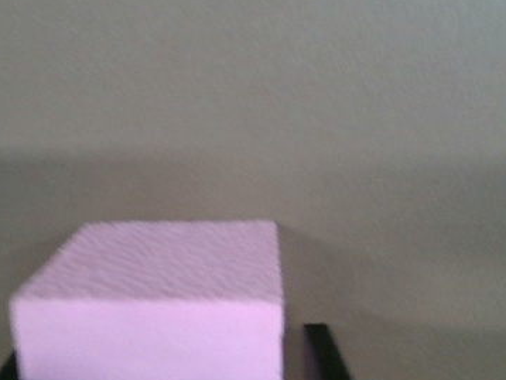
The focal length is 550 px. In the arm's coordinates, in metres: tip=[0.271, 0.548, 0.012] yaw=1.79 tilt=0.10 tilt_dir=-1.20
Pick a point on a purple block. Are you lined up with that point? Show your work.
Purple block: pixel (149, 324)
Spot straight below the gripper: (180, 342)
Gap right in the picture ≈ 0.000 m
Gap up in the picture ≈ 0.026 m
Picture right, in the arm's axes = (cos(yaw), sin(yaw)) = (cos(1.79), sin(1.79)) = (-0.217, 0.976)
Picture up, in the arm's axes = (-sin(yaw), cos(yaw)) = (-0.976, -0.217)
Move = gap right * picture right + gap up * picture up = 0.000 * (-0.217, 0.976) + 0.026 * (-0.976, -0.217) = (-0.025, -0.006) m
Goal = tip + move = (0.271, 0.548) + (-0.025, -0.006) = (0.246, 0.542) m
Distance to move = sqrt((-0.025)^2 + (-0.006)^2) = 0.026 m
Lined up (within 0.02 m)? 0.026 >= 0.02, so no
